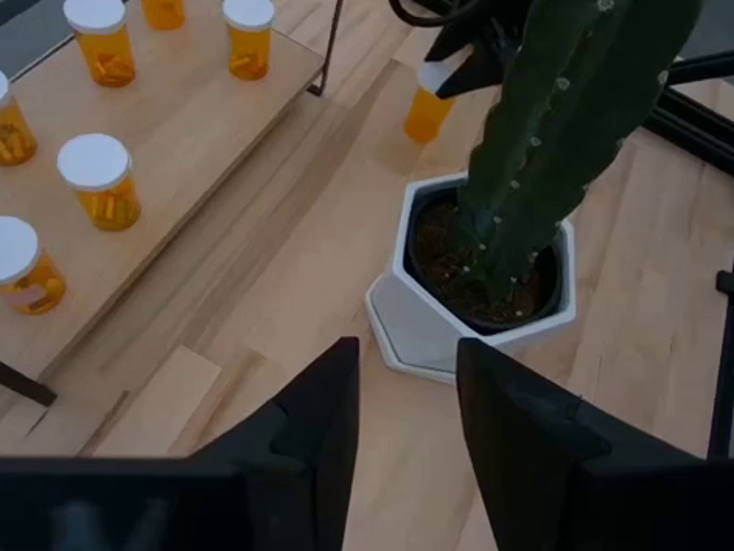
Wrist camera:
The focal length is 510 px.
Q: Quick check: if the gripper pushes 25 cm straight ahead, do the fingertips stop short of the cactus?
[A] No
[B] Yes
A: [A]
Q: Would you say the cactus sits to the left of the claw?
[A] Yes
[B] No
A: [B]
